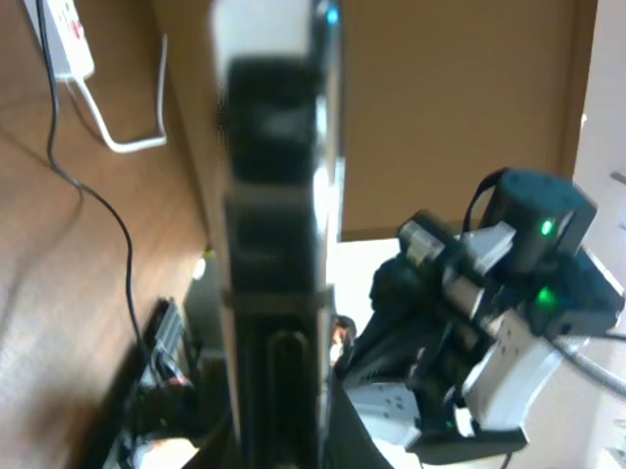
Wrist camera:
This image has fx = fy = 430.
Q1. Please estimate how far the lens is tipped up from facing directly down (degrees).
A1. 87 deg

